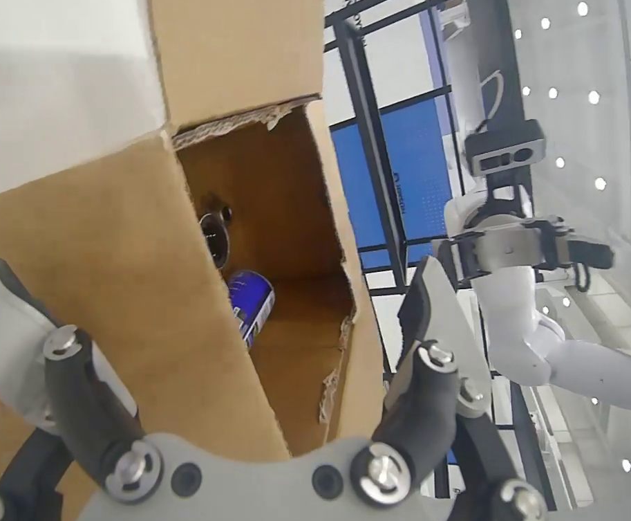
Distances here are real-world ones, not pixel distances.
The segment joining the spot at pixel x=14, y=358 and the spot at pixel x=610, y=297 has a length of 635.3 centimetres.
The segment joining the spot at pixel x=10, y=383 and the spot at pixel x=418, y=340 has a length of 10.2 centimetres.
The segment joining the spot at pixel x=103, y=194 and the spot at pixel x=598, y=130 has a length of 623.5 centimetres.
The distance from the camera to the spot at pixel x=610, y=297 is 493.2 centimetres.
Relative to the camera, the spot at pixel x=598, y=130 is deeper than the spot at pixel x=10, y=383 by 464.9 centimetres.
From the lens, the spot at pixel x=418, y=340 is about 9.3 centimetres away.
